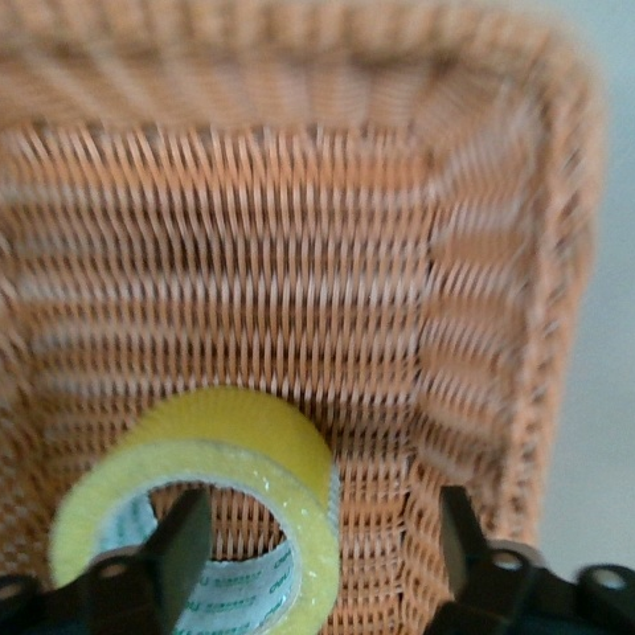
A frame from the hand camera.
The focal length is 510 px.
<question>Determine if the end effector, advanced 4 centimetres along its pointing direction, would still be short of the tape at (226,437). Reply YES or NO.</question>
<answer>NO</answer>
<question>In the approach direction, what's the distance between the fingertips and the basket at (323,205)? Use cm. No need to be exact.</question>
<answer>5</answer>
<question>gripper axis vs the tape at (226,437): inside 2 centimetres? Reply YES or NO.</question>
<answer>NO</answer>
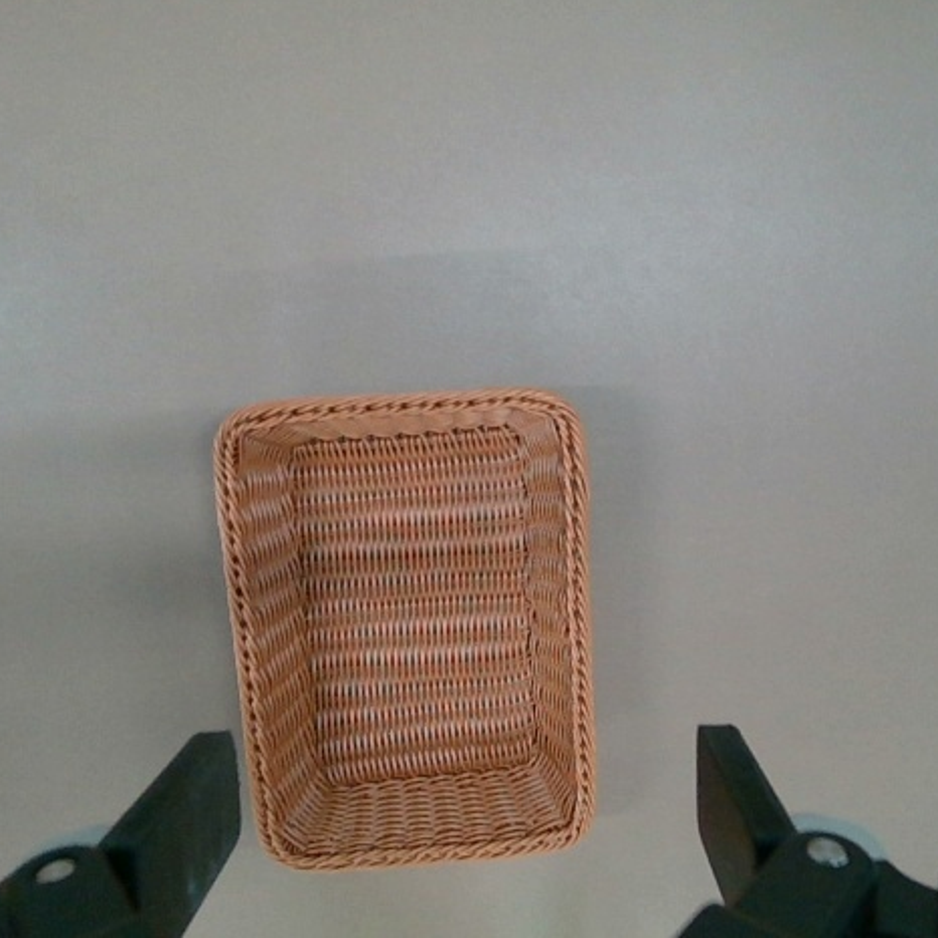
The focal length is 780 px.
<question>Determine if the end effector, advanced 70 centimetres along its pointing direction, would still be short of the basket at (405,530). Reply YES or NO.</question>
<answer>NO</answer>
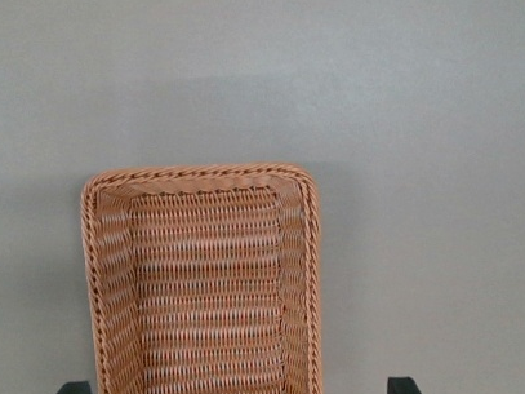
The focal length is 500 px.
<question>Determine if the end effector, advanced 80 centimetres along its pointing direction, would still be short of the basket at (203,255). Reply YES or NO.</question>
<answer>NO</answer>
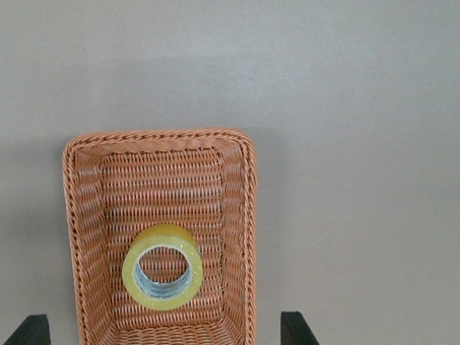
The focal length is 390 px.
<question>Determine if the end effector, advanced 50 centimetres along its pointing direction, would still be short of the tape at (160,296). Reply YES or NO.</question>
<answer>NO</answer>
